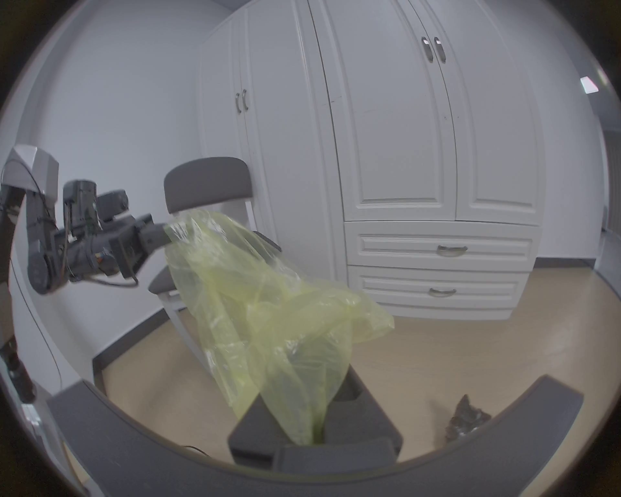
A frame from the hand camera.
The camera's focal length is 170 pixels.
From this vantage point, how far off is point x=406, y=199 (mm)? About 507 mm from the camera.
how far away is point x=294, y=179 from the camera in this shot
I need it in mm. Roughly 646 mm.
For this image, determine the depth of point x=451, y=266. I need it in mm. That's 503 mm.
Which lies at a shorter distance from the camera: point x=275, y=165 or point x=408, y=223? Pretty sure it's point x=408, y=223.
What's the 3D distance point x=406, y=199 to point x=451, y=266 (mm)? Just about 297 mm.
Could you tell me how far apart point x=294, y=179 and point x=275, y=165 really are (mm)? roughly 109 mm
Tell me the distance from the viewpoint to point x=383, y=205. I need it in mm. The depth is 546 mm.
